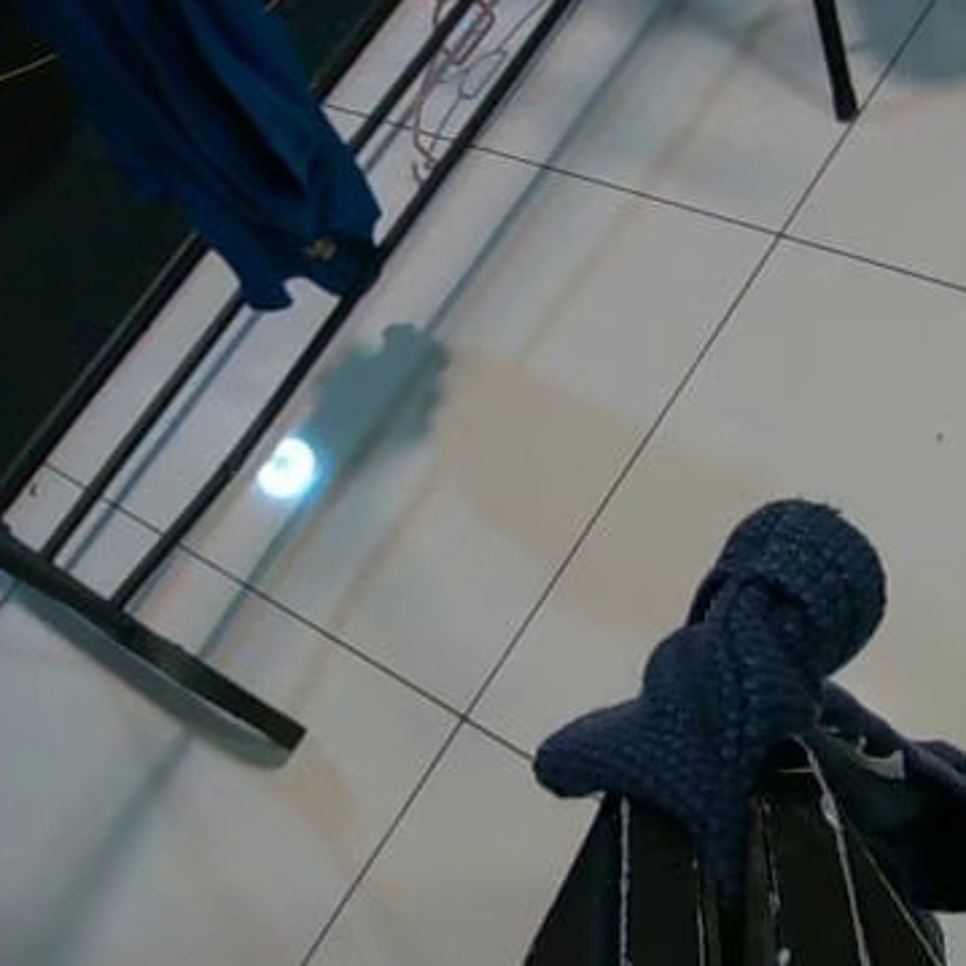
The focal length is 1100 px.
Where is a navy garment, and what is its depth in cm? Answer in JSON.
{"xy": [189, 76], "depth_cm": 79.6}
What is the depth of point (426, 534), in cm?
106.0
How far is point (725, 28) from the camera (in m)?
1.204
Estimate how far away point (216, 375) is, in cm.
122.7
